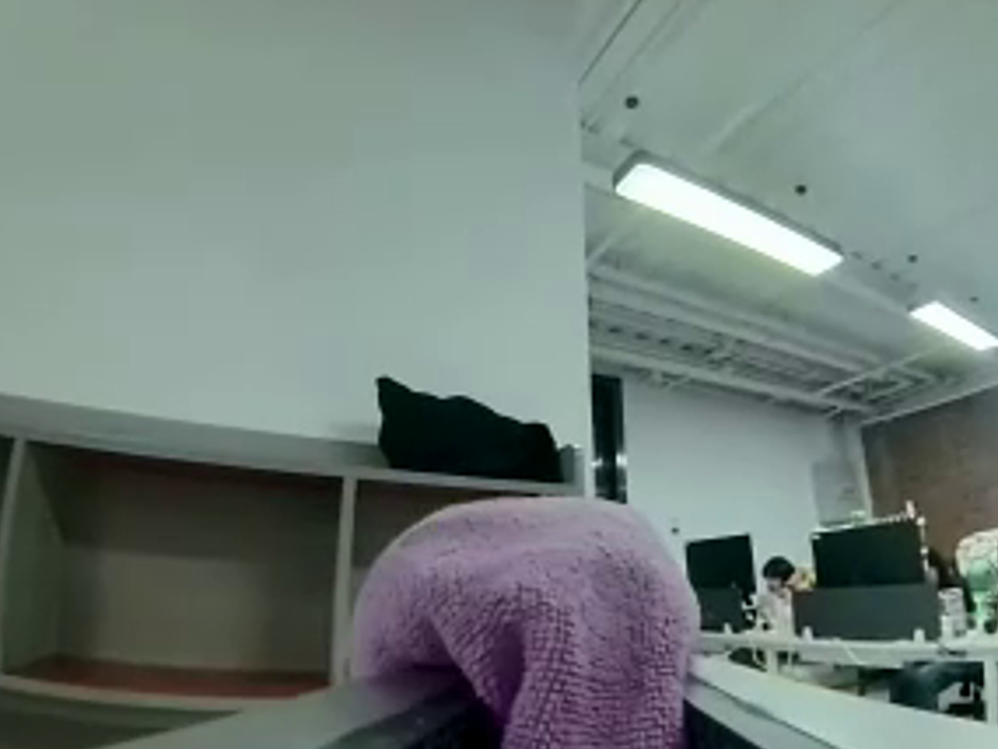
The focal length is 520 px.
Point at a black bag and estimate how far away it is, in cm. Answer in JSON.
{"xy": [425, 432], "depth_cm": 58.3}
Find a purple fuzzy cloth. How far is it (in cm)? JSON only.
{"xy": [558, 607], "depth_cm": 8.2}
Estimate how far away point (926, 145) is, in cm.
210.3
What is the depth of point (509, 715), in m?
0.079
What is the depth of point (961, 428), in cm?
445.5
